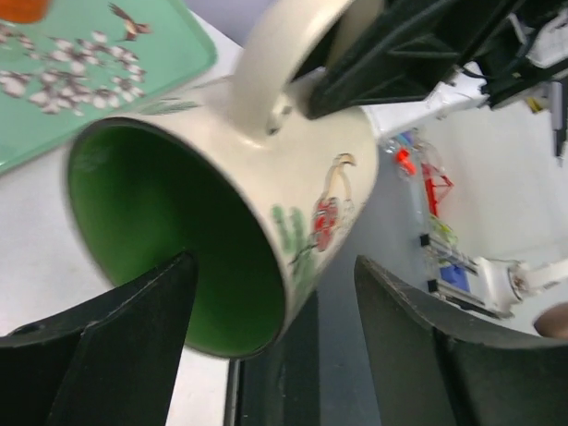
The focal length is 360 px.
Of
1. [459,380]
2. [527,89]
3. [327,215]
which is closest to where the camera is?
[459,380]

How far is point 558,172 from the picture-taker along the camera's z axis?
2100 mm

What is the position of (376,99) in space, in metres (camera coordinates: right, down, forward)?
(0.041, -0.050, 0.160)

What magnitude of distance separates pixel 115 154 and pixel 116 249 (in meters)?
0.041

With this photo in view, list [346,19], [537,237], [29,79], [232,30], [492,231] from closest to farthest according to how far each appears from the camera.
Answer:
[346,19]
[29,79]
[232,30]
[537,237]
[492,231]

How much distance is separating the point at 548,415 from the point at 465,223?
2625 millimetres

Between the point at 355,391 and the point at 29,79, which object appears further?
the point at 355,391

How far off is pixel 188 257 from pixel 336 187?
6.2 cm

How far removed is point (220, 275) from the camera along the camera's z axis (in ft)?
0.520

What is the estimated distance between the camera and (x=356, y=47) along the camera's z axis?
5.14 inches

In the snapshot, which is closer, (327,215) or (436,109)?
(327,215)

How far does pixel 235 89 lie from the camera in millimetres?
104

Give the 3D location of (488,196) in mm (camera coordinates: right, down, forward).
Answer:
(1331, -108, 2343)

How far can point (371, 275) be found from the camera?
11.6 centimetres

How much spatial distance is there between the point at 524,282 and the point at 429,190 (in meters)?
1.667

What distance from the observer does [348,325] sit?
609mm

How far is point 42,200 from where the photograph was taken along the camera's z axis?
1.183 ft

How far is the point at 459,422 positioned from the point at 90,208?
0.136 metres

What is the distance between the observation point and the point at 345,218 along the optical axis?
145 millimetres

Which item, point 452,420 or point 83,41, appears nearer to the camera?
point 452,420

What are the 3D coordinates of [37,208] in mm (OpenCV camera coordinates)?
(-243, -5, 356)

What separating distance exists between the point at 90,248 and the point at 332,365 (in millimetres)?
484

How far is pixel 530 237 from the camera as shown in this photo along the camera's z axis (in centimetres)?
210.2
